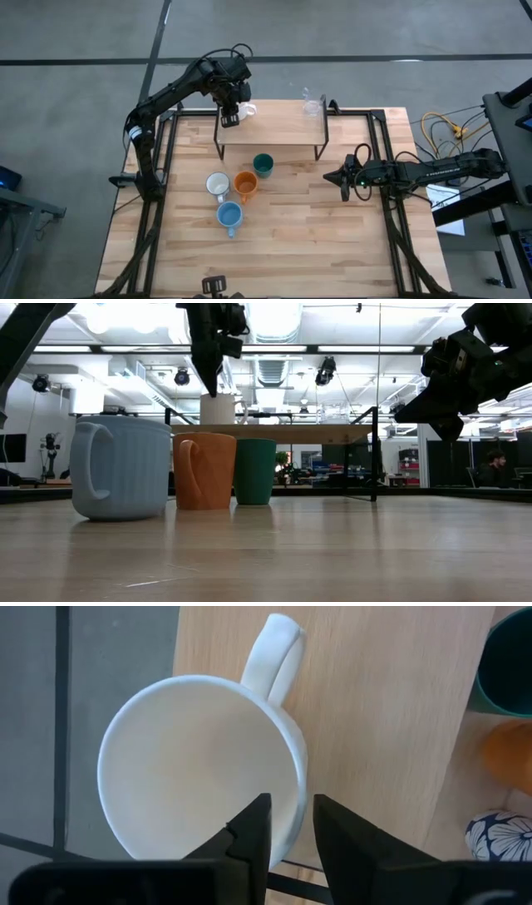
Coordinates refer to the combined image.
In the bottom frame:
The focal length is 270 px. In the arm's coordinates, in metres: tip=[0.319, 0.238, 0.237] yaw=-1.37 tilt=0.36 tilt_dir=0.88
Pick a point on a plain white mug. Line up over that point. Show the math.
Plain white mug: at (191, 764)
Spot straight below the gripper: (311, 777)
Gap right in the picture ~ -0.061 m
Gap up in the picture ~ 0.013 m
Picture right, in the arm's axes = (cos(yaw), sin(yaw)) = (cos(-1.37), sin(-1.37)) = (0.199, -0.980)
Picture up, in the arm's axes = (-sin(yaw), cos(yaw)) = (0.980, 0.199)
Move = gap right * picture right + gap up * picture up = -0.061 * (0.199, -0.980) + 0.013 * (0.980, 0.199) = (0.001, 0.062) m
Goal = tip + move = (0.319, 0.238) + (0.001, 0.062) = (0.320, 0.300) m
Length of the move = sqrt(0.001**2 + 0.062**2) = 0.062 m
Already lined up (within 0.02 m)? 0.062 >= 0.02, so no
